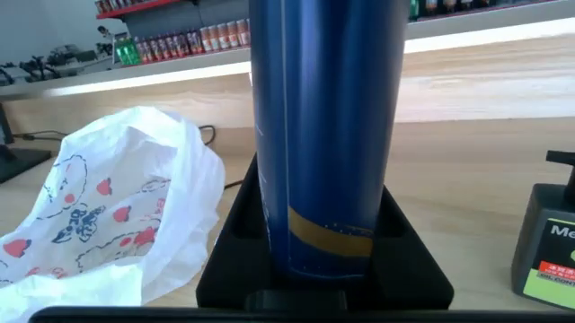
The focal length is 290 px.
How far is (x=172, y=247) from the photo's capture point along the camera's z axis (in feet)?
0.954

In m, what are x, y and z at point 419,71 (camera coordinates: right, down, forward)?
(0.236, -0.162, 0.522)

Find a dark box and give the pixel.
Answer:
(420, 273)

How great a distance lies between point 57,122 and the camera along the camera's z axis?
0.945 meters

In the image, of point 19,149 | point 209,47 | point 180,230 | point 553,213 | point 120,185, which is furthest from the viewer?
point 209,47

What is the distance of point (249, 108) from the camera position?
68.8cm

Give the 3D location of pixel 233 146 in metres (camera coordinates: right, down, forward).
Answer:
(-0.122, -0.034, 0.665)

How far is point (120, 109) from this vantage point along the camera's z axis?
2.621 ft

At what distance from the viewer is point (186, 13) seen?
2.438 m

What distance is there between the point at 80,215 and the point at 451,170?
1.808ft

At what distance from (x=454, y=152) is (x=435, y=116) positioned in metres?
0.126

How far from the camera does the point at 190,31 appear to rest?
7.744ft

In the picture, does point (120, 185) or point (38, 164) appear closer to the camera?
point (120, 185)

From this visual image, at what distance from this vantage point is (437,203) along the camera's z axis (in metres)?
0.380

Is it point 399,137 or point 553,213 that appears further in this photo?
point 399,137

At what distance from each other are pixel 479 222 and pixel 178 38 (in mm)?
2528

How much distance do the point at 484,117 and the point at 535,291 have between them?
0.394m

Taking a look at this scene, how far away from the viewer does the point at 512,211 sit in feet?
1.134
